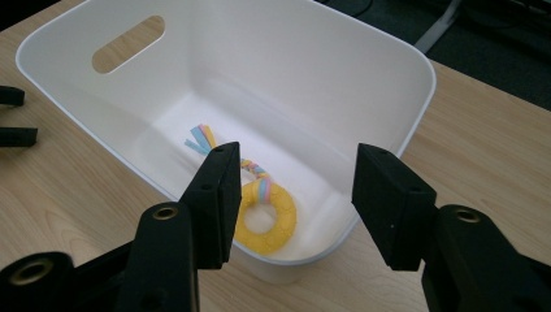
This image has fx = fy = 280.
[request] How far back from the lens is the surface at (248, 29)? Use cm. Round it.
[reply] 29 centimetres.
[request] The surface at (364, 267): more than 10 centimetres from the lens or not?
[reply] Yes.
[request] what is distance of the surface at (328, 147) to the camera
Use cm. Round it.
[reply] 32 centimetres.
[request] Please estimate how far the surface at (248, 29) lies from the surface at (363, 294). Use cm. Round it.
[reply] 28 centimetres.
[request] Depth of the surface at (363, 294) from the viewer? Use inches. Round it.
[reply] 10 inches.
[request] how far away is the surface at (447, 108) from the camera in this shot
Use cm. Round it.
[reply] 36 centimetres.
